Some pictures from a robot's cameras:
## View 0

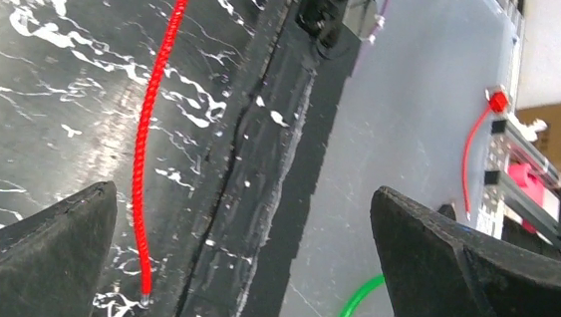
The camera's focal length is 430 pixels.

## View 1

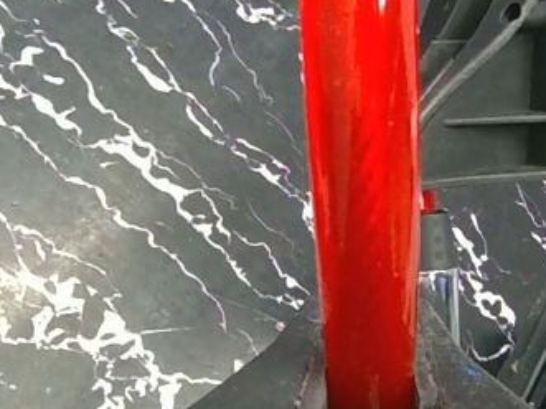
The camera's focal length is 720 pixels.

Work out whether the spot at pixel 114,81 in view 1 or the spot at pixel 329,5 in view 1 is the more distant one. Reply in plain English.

Of the spot at pixel 114,81 in view 1 and the spot at pixel 329,5 in view 1, the one with the larger depth is the spot at pixel 114,81 in view 1.

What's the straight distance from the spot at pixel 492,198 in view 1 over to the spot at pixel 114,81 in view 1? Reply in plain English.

The straight-line distance between the spot at pixel 492,198 in view 1 and the spot at pixel 114,81 in view 1 is 32.2 cm.

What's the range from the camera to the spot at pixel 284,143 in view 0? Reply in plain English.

The spot at pixel 284,143 in view 0 has a depth from the camera of 52.0 cm.

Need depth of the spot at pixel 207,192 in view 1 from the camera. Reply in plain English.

The camera sees the spot at pixel 207,192 in view 1 at a depth of 49.3 cm.

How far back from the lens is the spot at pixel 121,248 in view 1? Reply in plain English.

The distance from the camera to the spot at pixel 121,248 in view 1 is 45.7 cm.

